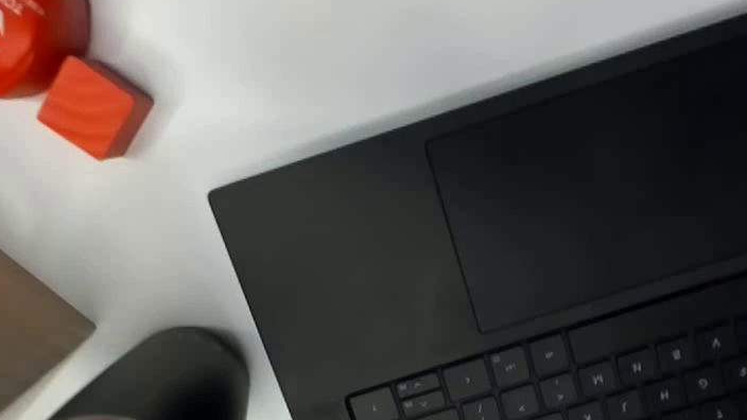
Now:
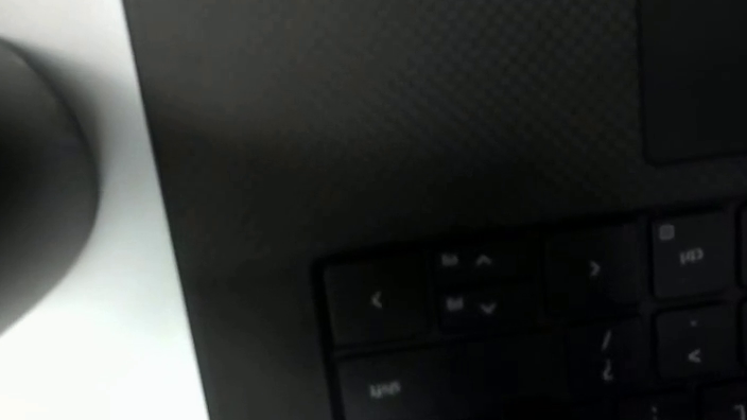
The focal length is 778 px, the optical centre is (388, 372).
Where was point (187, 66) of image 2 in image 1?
[280, 331]
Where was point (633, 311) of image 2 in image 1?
[489, 393]
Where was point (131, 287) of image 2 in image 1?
[270, 419]
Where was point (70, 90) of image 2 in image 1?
[234, 347]
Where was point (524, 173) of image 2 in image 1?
[428, 346]
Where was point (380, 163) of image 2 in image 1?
[365, 353]
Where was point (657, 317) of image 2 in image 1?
[500, 395]
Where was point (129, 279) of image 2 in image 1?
[269, 416]
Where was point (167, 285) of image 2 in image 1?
[285, 416]
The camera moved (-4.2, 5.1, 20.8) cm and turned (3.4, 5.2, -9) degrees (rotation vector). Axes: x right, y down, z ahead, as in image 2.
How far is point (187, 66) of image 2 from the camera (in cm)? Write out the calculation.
Same point in image 1: (280, 331)
Lens distortion: small
Without the rotation = (280, 331) rotated by (-3.4, -5.2, 9) degrees = (212, 355)
Parallax in y = 355 - 66 = 289 px
Pixels from centre = 355 - 372 = -17 px
Depth = (focal length * move down - pixels from centre * move ahead) / parallax = (778 * 5.1 - (-17) * 20.8) / 289 = (3967.8 - (-353.6)) / 289 = 4321.4 / 289 = 15.0 cm
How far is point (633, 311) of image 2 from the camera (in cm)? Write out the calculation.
Same point in image 1: (489, 393)
Lens distortion: small
Without the rotation = (489, 393) rotated by (-3.4, -5.2, 9) degrees = (410, 449)
Parallax in x = 410 - 633 = -223 px
Pixels from centre = 410 - 388 = 22 px
Depth = (focal length * move right - pixels from centre * move ahead) / parallax = (778 * (-4.2) - 22 * 20.8) / (-223) = (-3267.6 - 457.6) / (-223) = -3725.2 / (-223) = 16.7 cm
